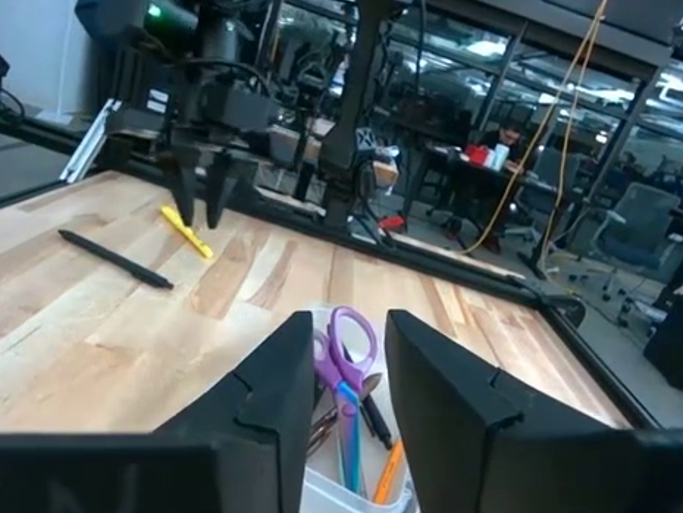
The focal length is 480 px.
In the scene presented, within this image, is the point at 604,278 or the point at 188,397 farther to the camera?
the point at 604,278

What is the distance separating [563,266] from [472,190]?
3.302 feet

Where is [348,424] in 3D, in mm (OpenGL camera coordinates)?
(4, -112, -321)

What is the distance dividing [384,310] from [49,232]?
1.244ft

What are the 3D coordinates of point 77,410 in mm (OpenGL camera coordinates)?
(-163, -95, -285)

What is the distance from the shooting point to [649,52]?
13.501ft

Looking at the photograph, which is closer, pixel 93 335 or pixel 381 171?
pixel 93 335

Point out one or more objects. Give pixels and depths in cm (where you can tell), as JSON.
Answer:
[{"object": "black pen", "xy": [115, 257], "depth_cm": 47.2}, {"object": "yellow pencil", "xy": [187, 231]}]

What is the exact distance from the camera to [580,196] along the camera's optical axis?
4120 mm

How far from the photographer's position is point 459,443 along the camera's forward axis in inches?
2.79

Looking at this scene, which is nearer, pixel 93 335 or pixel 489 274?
pixel 93 335

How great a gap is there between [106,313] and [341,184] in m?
0.435

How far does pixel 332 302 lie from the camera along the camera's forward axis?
0.551m

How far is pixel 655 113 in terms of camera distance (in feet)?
13.819

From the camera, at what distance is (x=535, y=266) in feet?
13.182

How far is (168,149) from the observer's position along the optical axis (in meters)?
0.438

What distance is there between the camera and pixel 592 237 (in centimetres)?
388.5

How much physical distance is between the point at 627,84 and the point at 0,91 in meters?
4.633
